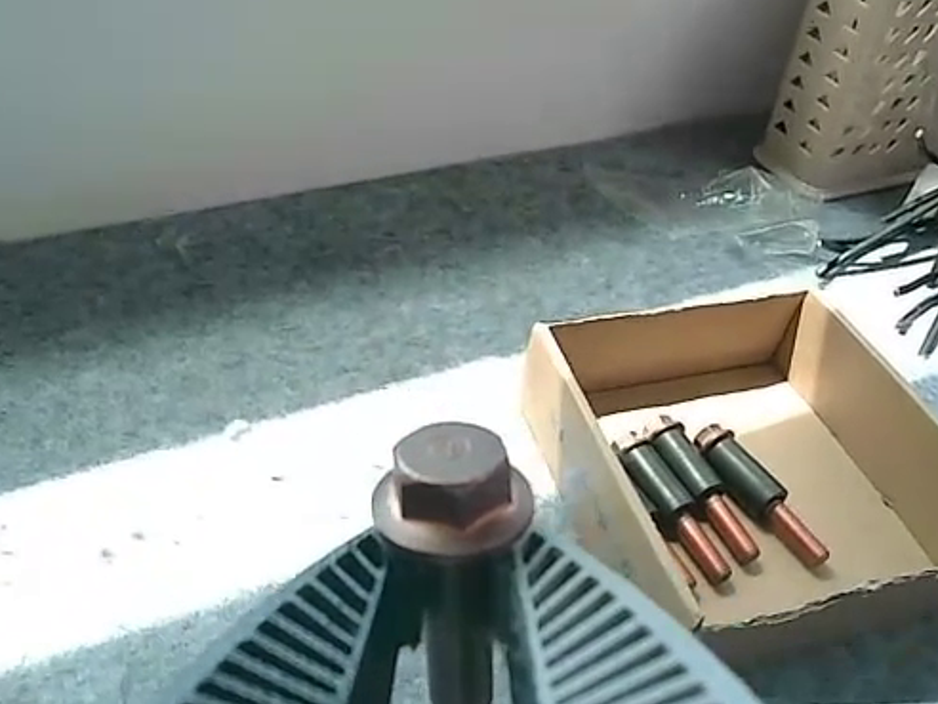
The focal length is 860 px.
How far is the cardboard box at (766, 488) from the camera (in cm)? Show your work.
Real size ≈ 16.9 cm
Endpoints: (608, 315), (890, 623)
Size in the image = √((890 - 608)² + (623 - 315)²) = 418 px
Distance from the camera = focal length × real size / size in the image = 860 × 16.9 / 418 = 34.8 cm
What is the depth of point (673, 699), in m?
0.089
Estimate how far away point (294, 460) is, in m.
0.374
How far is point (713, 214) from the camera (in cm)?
55.3
